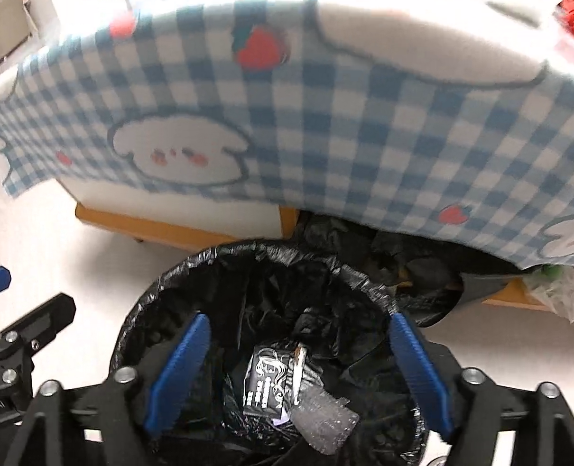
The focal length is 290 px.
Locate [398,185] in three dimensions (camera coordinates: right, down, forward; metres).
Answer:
(0.067, -0.029, 0.167)

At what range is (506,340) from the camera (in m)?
0.410

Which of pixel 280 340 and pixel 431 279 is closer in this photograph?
pixel 431 279

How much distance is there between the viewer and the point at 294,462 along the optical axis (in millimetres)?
258

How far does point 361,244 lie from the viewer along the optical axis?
32.5 cm

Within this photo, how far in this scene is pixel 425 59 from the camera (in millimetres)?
94

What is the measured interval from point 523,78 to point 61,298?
0.245 m

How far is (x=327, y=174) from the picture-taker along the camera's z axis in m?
0.176

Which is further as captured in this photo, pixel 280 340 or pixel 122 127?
pixel 280 340

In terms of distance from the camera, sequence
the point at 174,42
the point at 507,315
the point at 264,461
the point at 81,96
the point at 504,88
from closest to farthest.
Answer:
the point at 504,88 → the point at 174,42 → the point at 81,96 → the point at 264,461 → the point at 507,315

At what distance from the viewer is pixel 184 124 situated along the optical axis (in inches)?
6.46

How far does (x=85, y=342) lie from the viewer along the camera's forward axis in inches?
18.87

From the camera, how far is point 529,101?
0.088m

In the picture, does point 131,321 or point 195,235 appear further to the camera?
point 195,235

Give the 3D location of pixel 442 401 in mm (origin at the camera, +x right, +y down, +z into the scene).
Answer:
(41, 45, 61)

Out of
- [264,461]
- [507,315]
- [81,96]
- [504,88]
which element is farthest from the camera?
[507,315]

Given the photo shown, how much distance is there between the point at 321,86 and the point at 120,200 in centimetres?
35.1

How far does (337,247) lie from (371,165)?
17.3 cm

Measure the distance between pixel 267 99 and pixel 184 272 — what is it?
6.94 inches

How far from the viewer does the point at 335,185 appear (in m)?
0.183

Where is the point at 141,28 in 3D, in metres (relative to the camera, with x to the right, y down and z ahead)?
(-0.074, -0.103, 0.106)

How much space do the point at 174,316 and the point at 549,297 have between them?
454mm

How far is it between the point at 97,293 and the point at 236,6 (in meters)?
0.624
